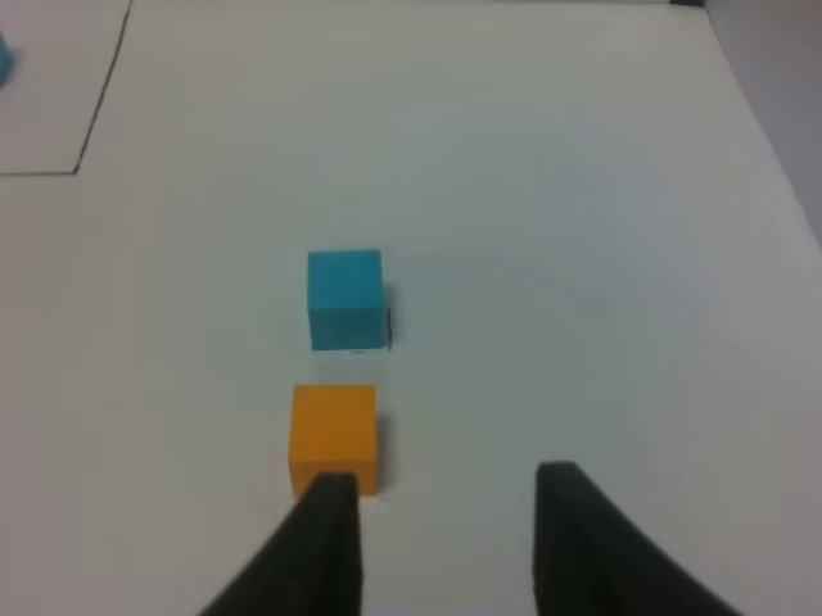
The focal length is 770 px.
Input: How far do the fingertips need to slide left or right to match up with the blue block @ <347, 291>?
Output: Left by 3.6cm.
Input: How far is the orange block @ <332, 416> laterally from where the fingertips are?
Output: Left by 3.9cm.
Input: After a 35cm push forward along its pointing axis, is the end effector still shy of the blue block @ <347, 291>?
Output: No.
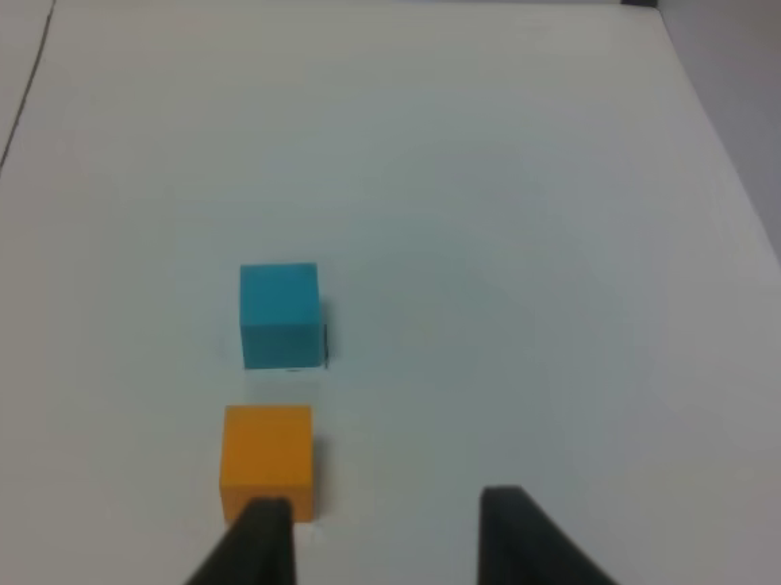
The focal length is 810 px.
Input: How far do the fingertips need to slide left or right to match up with the orange block @ <265, 438>?
Output: Left by 3.9cm.
Input: How far is the blue block @ <281, 307> laterally from where the fingertips are?
Output: Left by 3.5cm.
Input: After a 10cm push forward along its pointing axis, is the end effector still shy of the orange block @ <265, 438>?
Output: Yes.
